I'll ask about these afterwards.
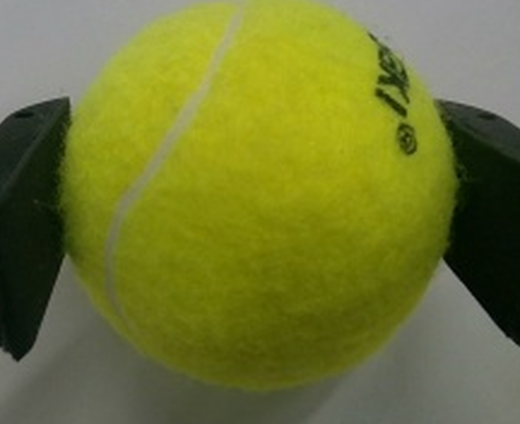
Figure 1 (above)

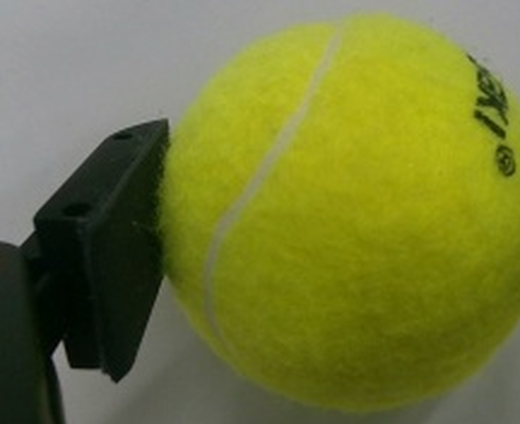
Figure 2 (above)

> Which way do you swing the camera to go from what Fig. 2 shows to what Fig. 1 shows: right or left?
right
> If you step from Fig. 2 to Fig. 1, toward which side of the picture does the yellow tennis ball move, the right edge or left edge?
left edge
